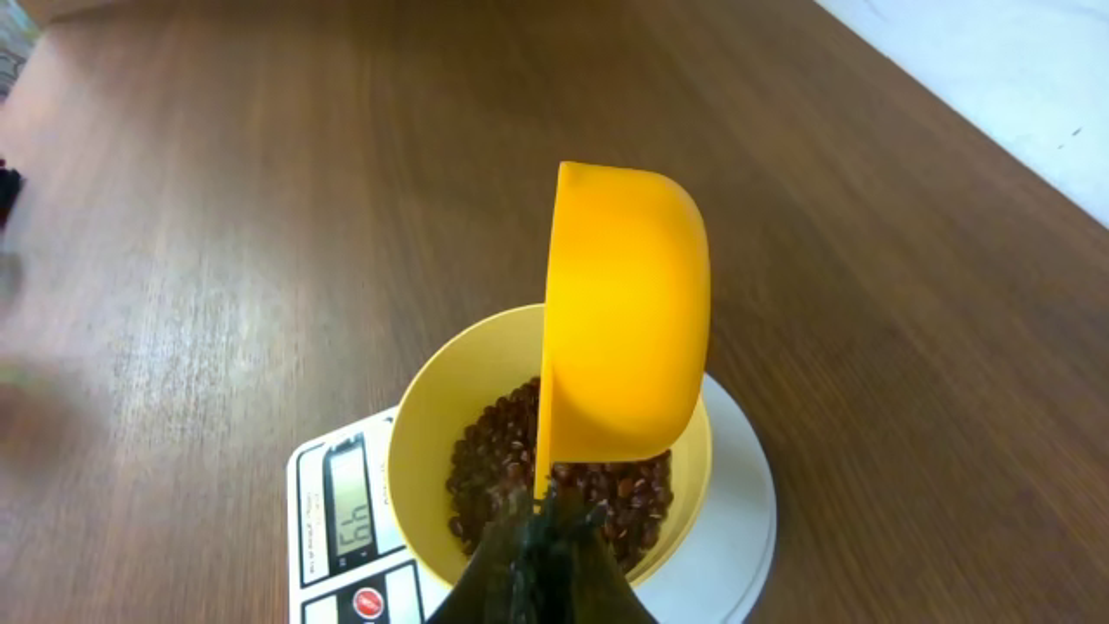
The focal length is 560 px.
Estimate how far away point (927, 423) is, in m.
0.27
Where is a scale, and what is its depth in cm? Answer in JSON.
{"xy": [359, 581], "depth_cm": 24.8}
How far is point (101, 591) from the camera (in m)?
0.28
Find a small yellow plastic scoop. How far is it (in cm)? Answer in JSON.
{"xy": [626, 318], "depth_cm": 9.5}
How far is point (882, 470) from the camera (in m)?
0.26
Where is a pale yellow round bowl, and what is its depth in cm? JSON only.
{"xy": [487, 361], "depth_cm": 24.9}
